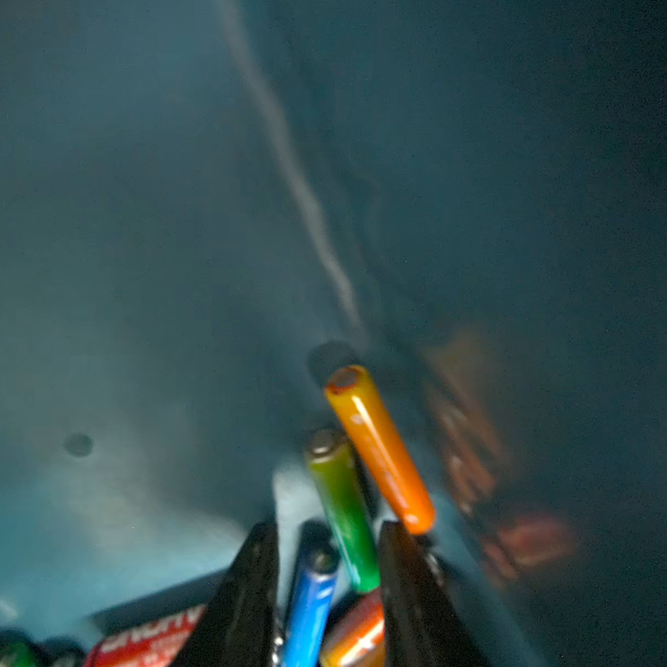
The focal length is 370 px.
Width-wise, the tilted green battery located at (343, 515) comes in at 1.0 centimeters.
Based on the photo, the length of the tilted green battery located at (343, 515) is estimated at 4.1 centimeters.
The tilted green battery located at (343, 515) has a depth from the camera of 8.7 centimeters.
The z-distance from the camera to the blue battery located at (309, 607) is 9.6 centimeters.
